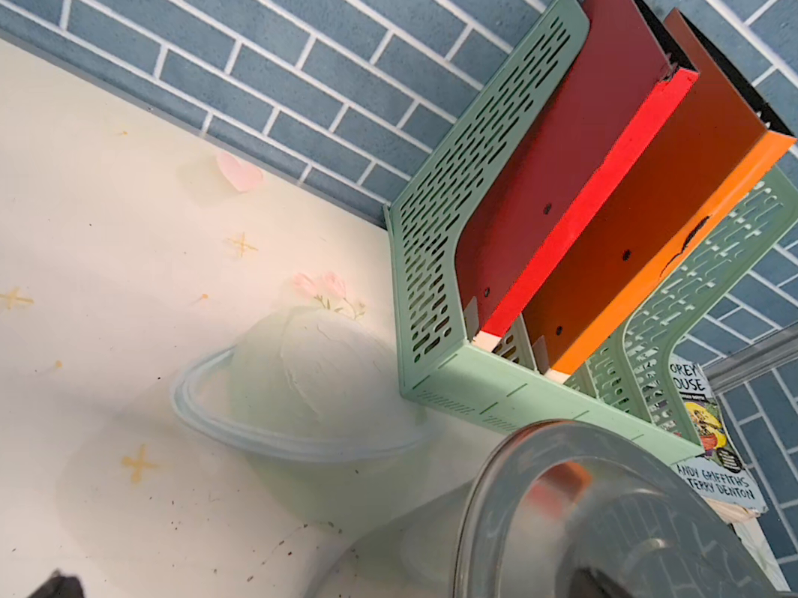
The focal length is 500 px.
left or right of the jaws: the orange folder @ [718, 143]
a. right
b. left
a
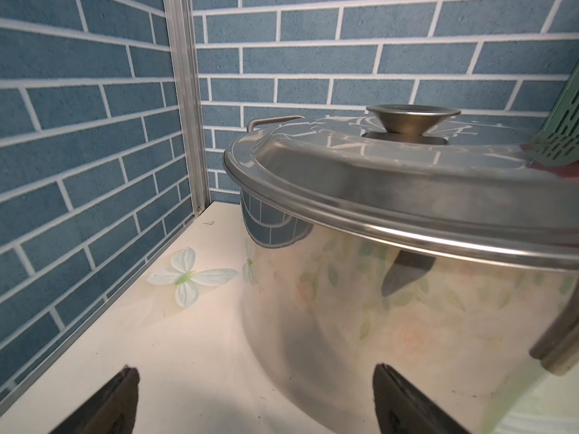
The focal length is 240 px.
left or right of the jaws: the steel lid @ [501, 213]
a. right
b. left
a
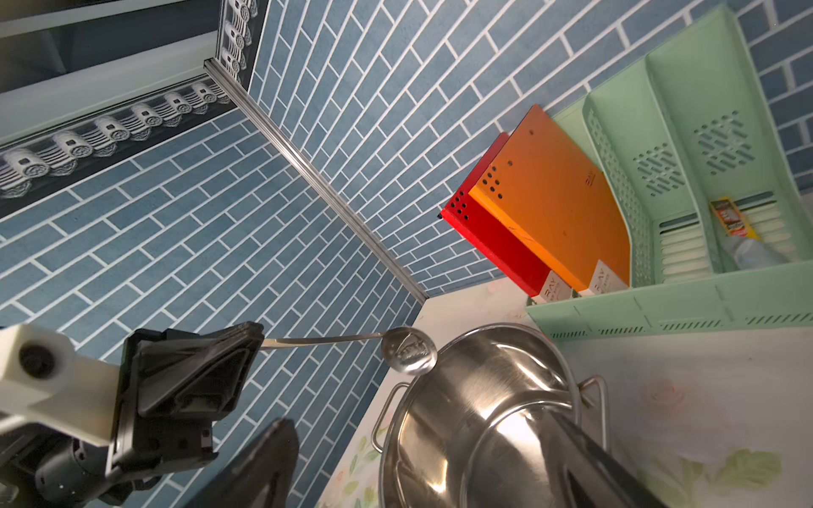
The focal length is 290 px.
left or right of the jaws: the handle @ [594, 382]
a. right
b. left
a
